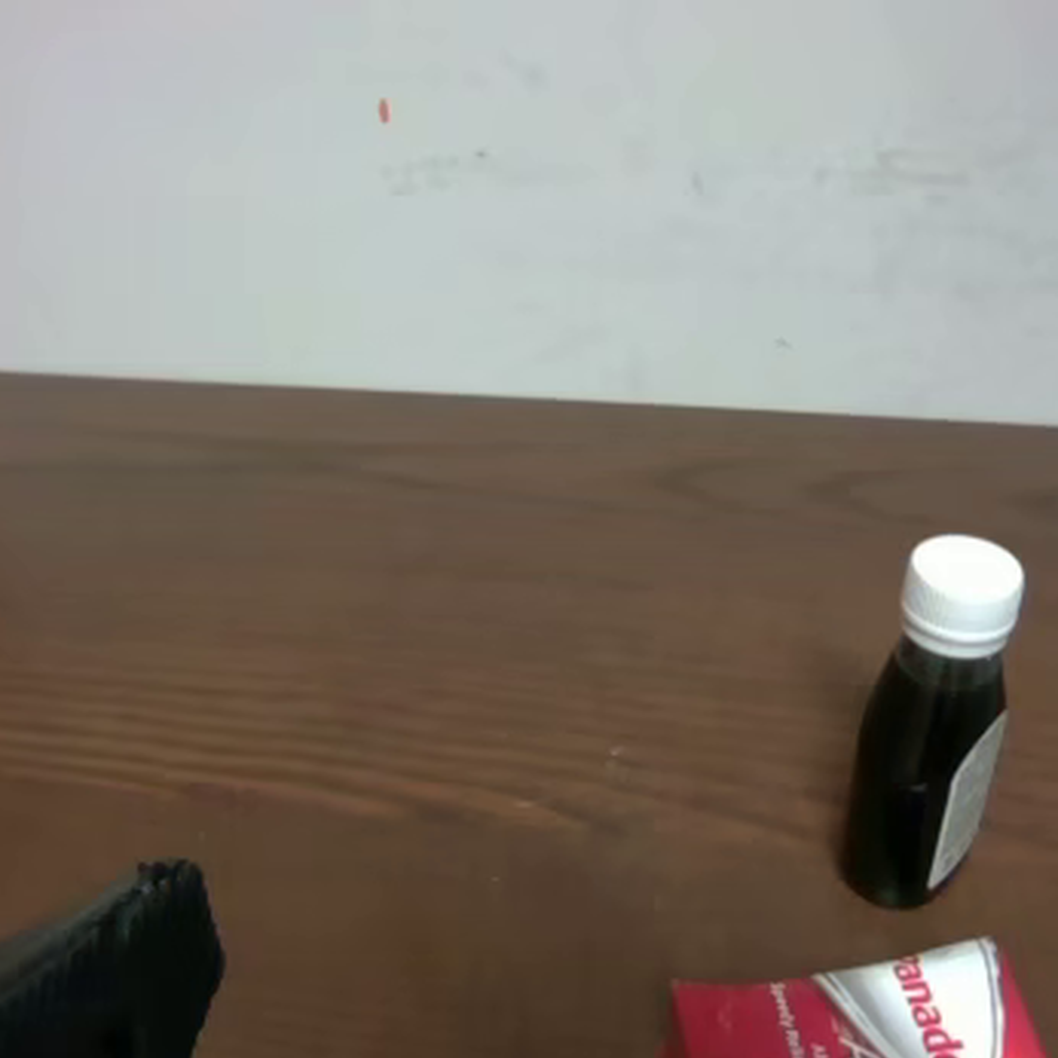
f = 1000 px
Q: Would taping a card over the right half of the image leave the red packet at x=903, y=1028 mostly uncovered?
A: no
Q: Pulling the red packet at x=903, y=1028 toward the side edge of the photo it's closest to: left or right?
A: right
